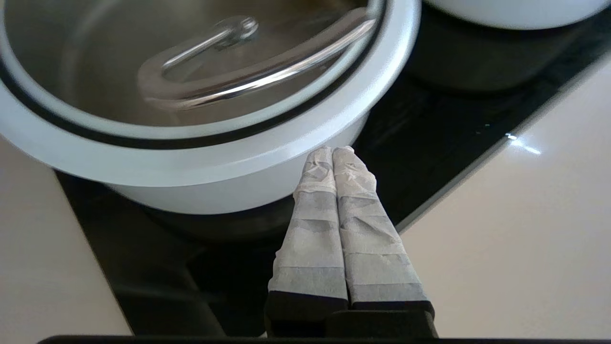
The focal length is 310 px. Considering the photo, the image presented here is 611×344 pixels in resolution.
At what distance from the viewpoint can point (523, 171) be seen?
313 mm

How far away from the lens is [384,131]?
0.328m

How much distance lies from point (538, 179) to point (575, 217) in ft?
0.150

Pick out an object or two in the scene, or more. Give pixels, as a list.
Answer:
- pot wall (191, 190)

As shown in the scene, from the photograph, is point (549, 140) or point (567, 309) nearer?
point (567, 309)

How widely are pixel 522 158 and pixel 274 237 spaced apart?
0.872 ft

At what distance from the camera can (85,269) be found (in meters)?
0.265

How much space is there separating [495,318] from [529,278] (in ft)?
0.164

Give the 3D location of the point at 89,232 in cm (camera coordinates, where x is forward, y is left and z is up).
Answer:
(27.7, 19.5, -5.0)

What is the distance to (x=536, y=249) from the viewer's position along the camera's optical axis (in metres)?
0.283

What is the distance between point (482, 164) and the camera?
1.037ft

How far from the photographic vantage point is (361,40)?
21.5 cm

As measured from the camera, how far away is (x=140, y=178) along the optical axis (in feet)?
0.580

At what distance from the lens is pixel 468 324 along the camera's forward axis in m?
0.260

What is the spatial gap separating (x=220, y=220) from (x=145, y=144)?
12.2 centimetres

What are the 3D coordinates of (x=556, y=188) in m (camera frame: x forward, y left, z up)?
(0.305, -0.249, -0.012)

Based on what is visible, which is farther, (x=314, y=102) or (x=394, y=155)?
(x=394, y=155)

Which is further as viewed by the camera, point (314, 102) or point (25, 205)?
point (25, 205)
